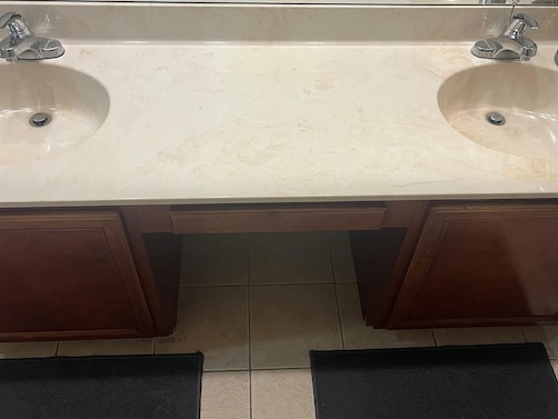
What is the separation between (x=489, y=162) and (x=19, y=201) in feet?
3.04

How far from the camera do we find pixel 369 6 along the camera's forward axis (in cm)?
129

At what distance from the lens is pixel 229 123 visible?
1.14 m

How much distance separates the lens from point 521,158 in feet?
3.60

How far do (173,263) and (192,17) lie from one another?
72 cm

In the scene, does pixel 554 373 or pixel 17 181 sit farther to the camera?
pixel 554 373

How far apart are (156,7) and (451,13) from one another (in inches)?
29.0

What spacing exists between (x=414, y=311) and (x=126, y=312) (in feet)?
2.50

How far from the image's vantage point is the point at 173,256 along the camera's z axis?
5.23 ft

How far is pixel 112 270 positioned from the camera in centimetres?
119

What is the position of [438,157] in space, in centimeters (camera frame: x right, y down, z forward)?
(33, -11, 109)

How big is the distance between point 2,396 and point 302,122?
1132 mm

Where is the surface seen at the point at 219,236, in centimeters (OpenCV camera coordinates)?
(-21, 9, 184)

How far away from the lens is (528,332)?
1656mm

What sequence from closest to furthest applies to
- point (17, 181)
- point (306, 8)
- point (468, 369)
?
point (17, 181), point (306, 8), point (468, 369)

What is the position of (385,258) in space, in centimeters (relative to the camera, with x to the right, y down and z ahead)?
(28, 13, 137)

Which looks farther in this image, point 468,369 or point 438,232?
point 468,369

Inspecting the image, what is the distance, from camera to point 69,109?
4.27ft

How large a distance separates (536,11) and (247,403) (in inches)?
51.7

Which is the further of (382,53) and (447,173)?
(382,53)

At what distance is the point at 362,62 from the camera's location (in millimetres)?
1296

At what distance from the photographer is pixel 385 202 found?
1.09 metres

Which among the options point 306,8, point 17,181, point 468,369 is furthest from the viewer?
point 468,369
